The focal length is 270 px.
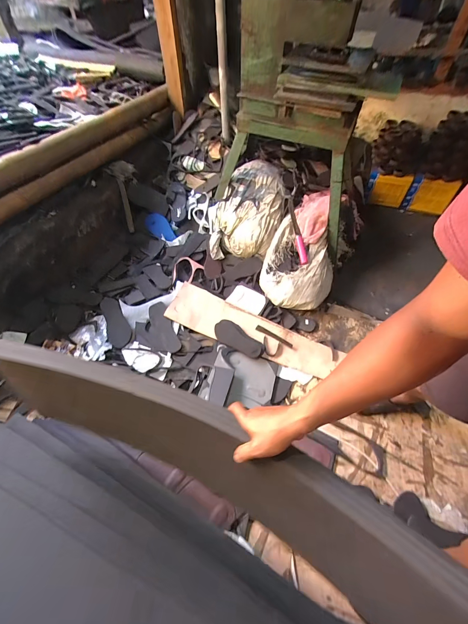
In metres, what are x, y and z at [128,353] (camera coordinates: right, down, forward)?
(-0.423, 0.166, 1.083)

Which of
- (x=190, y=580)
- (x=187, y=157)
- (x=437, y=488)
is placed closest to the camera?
(x=190, y=580)

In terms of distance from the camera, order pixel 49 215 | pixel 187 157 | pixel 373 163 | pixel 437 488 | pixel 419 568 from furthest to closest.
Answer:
pixel 373 163 → pixel 187 157 → pixel 49 215 → pixel 437 488 → pixel 419 568

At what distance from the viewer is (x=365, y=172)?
5.879 ft

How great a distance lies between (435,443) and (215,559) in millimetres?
840

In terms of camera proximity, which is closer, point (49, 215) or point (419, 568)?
point (419, 568)

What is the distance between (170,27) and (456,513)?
2.121m

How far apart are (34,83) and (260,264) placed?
1.512 meters

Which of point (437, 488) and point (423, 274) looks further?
point (423, 274)

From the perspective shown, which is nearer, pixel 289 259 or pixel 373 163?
pixel 289 259

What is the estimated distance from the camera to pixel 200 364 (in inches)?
43.36

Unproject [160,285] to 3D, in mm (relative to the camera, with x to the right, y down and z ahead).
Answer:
(-348, -123, 1268)

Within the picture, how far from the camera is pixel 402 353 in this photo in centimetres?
34.8

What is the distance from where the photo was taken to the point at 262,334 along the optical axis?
1.207 meters

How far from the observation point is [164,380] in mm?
1058

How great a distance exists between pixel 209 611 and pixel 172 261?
3.900 ft

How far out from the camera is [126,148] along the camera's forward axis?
1374 mm

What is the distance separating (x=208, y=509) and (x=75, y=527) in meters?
0.341

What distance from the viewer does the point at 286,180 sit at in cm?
139.1

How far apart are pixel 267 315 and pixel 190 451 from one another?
2.445 feet

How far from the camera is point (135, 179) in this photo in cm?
139.3

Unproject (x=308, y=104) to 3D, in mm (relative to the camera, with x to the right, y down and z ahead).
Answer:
(275, -764, 989)

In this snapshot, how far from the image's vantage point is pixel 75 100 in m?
1.401
